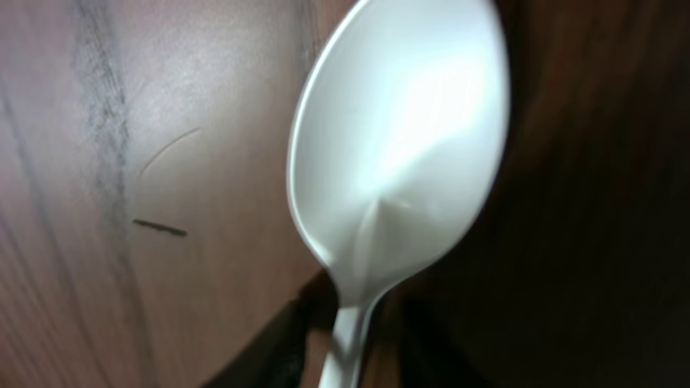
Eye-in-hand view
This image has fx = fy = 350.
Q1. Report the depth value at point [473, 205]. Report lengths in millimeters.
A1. roughly 71 millimeters

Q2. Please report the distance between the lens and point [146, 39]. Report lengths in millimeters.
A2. roughly 69 millimeters

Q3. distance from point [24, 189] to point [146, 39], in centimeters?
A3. roughly 5.4 centimeters

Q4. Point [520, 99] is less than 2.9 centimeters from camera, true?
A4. no

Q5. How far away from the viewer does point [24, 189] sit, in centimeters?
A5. roughly 8.7 centimeters

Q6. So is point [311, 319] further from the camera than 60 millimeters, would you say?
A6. yes

